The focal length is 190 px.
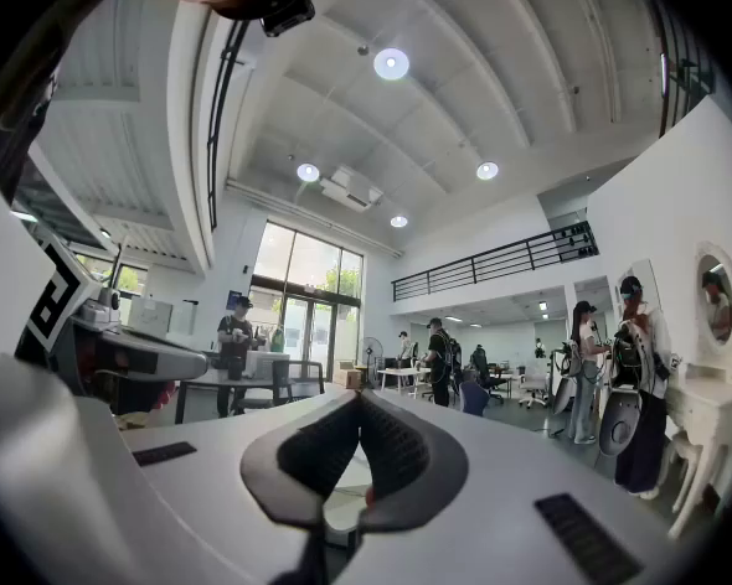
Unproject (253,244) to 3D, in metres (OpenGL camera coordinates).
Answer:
(-3.344, 1.443, -5.022)

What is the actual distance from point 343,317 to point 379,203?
4.642 metres

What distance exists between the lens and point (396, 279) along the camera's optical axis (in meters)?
8.215

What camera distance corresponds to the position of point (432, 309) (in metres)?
6.493

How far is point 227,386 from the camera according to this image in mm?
1448

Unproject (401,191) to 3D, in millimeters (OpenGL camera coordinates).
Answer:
(1313, 3739, -6424)

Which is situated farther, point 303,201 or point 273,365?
point 303,201

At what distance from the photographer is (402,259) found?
8.118 metres

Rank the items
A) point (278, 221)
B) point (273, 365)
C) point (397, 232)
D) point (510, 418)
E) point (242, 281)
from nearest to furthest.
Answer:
point (273, 365) → point (510, 418) → point (242, 281) → point (278, 221) → point (397, 232)

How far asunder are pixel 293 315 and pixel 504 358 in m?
8.109

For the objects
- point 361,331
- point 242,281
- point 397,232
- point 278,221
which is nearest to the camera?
point 242,281

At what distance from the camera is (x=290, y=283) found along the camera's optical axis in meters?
5.796

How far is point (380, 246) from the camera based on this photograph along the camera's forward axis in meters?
7.703

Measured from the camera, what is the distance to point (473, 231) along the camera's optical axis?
567.4 cm

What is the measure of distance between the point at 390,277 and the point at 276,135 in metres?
6.686

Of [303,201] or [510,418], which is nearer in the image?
[510,418]

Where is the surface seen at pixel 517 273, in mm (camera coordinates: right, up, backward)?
(4188, 548, -4373)

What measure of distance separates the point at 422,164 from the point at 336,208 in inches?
133.41

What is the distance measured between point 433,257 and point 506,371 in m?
5.172

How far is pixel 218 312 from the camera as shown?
13.360ft

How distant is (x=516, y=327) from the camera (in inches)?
243.87

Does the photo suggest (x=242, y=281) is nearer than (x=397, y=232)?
Yes

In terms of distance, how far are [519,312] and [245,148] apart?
400.07 inches
